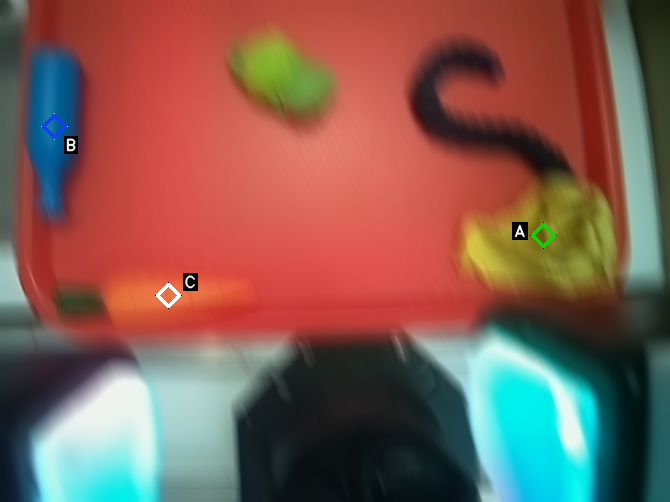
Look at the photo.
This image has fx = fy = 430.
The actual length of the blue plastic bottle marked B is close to 11 cm.
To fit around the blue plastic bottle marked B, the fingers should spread 3 cm.
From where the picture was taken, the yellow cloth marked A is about 28 cm away.
